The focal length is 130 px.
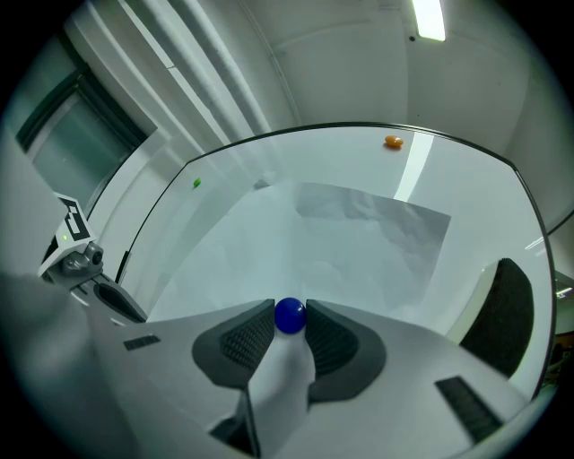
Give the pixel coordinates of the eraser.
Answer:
(504, 309)

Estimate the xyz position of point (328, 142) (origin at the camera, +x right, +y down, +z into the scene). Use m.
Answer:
(0.070, -0.155, 0.210)

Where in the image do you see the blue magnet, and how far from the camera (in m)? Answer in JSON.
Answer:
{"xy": [289, 316], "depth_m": 0.099}

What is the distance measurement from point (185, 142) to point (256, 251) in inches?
40.92

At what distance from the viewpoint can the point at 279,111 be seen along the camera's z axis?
124.5cm

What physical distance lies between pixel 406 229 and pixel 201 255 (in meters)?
0.25

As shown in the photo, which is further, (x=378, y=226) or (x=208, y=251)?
(x=208, y=251)

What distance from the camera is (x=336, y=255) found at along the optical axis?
0.382ft

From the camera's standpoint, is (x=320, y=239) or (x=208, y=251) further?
(x=208, y=251)

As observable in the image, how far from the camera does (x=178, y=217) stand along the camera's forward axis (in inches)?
11.20

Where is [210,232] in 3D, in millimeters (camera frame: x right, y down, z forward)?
(-126, 3, 198)

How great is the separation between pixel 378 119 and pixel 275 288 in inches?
81.65

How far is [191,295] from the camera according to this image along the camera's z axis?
0.15 metres

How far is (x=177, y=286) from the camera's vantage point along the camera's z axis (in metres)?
0.17

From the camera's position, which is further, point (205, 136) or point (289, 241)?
point (205, 136)

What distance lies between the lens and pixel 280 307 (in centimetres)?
10.2

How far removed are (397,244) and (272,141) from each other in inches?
12.94

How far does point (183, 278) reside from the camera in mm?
171
